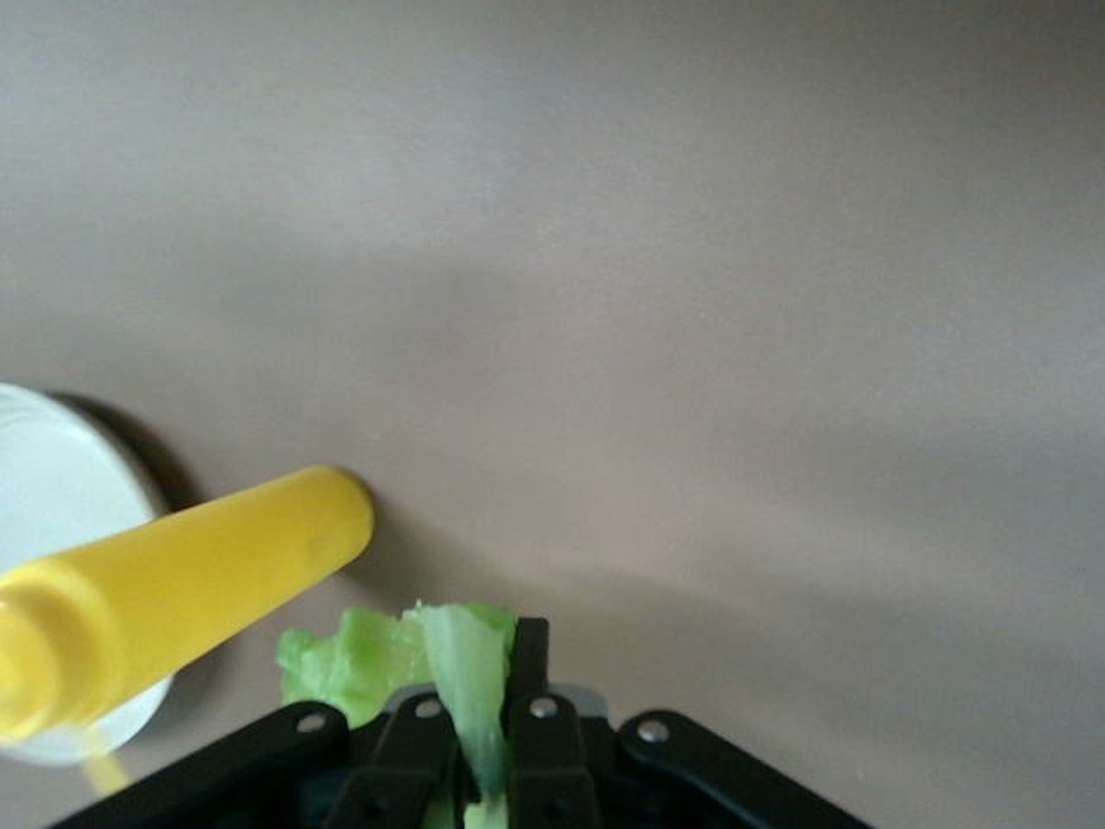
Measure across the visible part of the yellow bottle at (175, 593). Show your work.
Real size ≈ 4.5 cm
Edge pixels: (152, 522), (197, 656)
Size in the image = √((197 - 152)² + (656 - 522)²) = 141 px
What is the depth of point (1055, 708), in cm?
23.7
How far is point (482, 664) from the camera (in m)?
0.13
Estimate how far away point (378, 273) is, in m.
0.28
